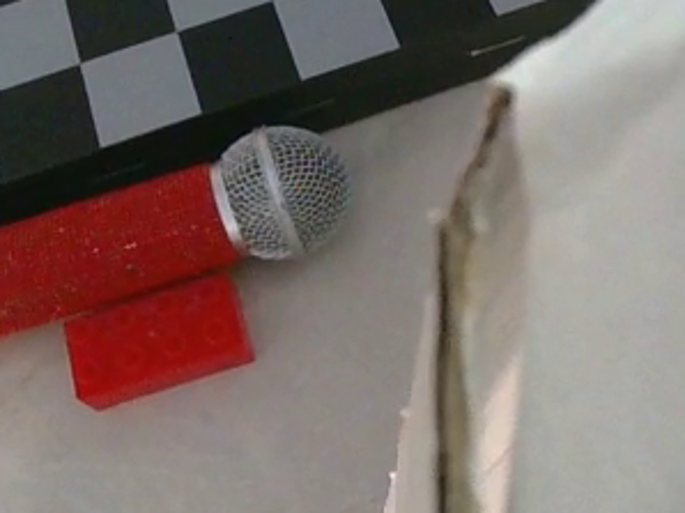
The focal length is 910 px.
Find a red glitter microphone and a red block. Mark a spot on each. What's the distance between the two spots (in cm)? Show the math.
Red glitter microphone: pixel (21, 270), depth: about 32.4 cm
Red block: pixel (159, 343), depth: about 32.7 cm
Gap across the image: about 5.6 cm
Depth gap = 32.7 - 32.4 = 0.3 cm
Straight-line distance = sqrt(gap across the image^2 + depth gap^2) = sqrt(5.6^2 + 0.3^2) = 5.6 cm
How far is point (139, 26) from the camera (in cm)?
35.6
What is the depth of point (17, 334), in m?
0.35
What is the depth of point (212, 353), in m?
0.33
